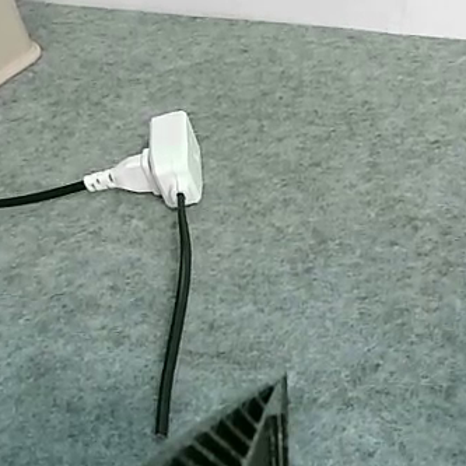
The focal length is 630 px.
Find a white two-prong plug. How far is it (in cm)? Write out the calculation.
Pixel: (167, 170)
Opposite edges: (85, 177), (200, 154)
Apparent size = sqrt((200 - 85)^2 + (177 - 154)^2) = 117 px
Real size: about 6.0 cm
Depth = focal length * real size / apparent size = 630 * 6.0 / 117 = 32.3 cm
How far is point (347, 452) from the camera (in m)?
0.232
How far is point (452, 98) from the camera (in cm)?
37.8
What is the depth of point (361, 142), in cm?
35.4
